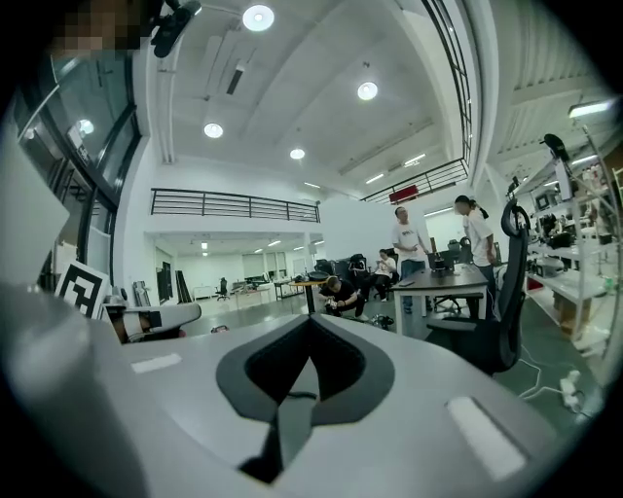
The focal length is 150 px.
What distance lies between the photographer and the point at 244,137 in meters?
4.663

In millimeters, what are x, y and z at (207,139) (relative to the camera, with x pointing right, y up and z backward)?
(-3774, 3768, -4004)

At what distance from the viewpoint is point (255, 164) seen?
5211 mm

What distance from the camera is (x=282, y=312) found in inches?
131.25

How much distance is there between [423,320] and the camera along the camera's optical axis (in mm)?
1656

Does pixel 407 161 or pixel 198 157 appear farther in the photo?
pixel 407 161

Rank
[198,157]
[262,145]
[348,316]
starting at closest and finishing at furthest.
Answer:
1. [348,316]
2. [198,157]
3. [262,145]

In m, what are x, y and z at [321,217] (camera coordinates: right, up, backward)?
(0.419, 1.125, -6.276)

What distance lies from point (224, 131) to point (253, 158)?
1.513 metres

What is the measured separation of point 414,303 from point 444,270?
1.640 m

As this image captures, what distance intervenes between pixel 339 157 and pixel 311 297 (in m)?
6.667

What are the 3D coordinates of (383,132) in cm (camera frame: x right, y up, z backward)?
(298.8, 466.1, -497.6)

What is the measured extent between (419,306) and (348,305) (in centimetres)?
133.4

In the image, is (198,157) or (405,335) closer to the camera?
(405,335)

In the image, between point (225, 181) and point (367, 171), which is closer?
point (225, 181)

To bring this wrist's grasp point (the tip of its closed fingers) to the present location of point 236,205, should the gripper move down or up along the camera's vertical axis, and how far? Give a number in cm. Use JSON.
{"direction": "up", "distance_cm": 128.8}

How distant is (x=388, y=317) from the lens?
1812 mm

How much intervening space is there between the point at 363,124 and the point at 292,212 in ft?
14.931

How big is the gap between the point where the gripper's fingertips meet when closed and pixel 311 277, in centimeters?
260.8

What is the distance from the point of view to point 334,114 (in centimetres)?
418.0

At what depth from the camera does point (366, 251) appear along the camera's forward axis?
15.198 ft

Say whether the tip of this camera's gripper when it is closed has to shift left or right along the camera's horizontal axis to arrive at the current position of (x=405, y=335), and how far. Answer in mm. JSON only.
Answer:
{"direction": "right", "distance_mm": 1159}

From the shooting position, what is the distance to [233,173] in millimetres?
4854

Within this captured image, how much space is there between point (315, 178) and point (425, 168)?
240.25 inches

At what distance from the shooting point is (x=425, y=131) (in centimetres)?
451.6

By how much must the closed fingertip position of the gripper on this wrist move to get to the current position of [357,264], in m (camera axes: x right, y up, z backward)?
(1.360, -0.561, -4.115)

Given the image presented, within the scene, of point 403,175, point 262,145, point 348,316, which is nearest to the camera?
point 348,316
